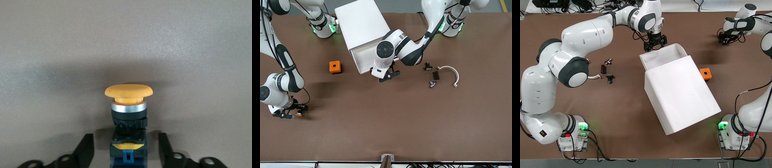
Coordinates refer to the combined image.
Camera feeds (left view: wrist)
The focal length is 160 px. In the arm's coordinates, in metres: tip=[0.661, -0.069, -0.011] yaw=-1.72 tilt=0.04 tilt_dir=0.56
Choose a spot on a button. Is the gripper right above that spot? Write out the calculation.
Button: pixel (128, 106)
Going straight down, the gripper lands at: (125, 140)
Gap right in the image: about 0.006 m
Gap up in the image: about 0.042 m
Image right, in the arm's axes = (cos(yaw), sin(yaw)) = (cos(-1.72), sin(-1.72)) = (-0.149, -0.989)
Image up, in the arm's axes = (-sin(yaw), cos(yaw)) = (0.989, -0.149)
Move = gap right * image right + gap up * image up = 0.006 * (-0.149, -0.989) + 0.042 * (0.989, -0.149) = (0.041, -0.012) m
Goal = tip + move = (0.661, -0.069) + (0.041, -0.012) = (0.702, -0.081) m
Distance to move = sqrt(0.041^2 + (-0.012)^2) = 0.043 m
Lined up (within 0.02 m)? 0.043 >= 0.02, so no
